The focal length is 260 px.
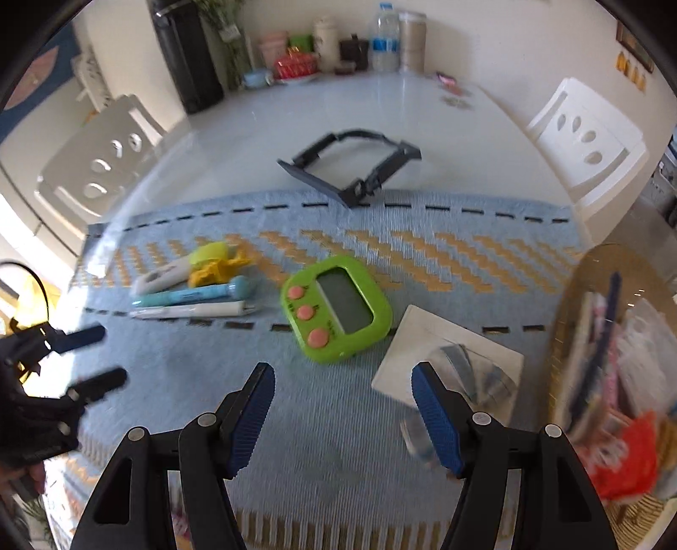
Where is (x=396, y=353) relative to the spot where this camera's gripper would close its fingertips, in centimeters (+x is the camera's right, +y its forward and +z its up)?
(3.6, 4.4, 0.0)

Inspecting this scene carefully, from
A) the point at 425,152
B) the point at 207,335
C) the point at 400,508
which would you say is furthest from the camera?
the point at 425,152

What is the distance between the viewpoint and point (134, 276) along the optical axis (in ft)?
0.75

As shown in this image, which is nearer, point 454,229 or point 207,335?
point 207,335

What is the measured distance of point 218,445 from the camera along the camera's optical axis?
0.07 meters

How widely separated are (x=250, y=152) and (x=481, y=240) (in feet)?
1.03

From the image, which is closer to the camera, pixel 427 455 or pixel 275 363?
pixel 427 455

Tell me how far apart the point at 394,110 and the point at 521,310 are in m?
0.38

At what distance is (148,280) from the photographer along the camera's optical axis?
205 millimetres

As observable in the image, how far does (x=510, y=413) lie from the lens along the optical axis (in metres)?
0.14

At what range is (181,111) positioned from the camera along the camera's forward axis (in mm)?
467

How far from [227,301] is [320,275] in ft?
0.26

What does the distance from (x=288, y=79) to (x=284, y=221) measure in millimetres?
481

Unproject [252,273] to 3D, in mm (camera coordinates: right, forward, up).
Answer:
(-76, 213, 23)

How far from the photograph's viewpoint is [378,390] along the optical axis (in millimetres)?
162

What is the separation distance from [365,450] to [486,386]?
0.09 meters

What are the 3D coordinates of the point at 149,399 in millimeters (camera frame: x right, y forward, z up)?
(-165, 167, -85)

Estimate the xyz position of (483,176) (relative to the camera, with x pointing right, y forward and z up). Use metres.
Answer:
(0.173, 0.258, 0.150)

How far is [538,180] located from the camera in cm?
26.0

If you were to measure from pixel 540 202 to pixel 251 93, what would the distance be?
0.65 m

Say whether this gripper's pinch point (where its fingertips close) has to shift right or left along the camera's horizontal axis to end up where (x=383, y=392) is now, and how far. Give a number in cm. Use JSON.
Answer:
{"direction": "right", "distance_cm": 2.6}

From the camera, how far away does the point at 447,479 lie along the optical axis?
13.2cm

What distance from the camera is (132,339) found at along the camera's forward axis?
0.19 meters

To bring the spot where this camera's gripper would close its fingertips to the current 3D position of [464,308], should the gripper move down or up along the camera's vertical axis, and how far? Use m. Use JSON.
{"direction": "up", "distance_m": 0.030}

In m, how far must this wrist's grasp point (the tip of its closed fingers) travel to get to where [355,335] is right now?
0.04

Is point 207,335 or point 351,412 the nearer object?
point 351,412

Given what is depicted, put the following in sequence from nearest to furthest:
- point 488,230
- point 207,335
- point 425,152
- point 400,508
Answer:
point 400,508
point 207,335
point 488,230
point 425,152
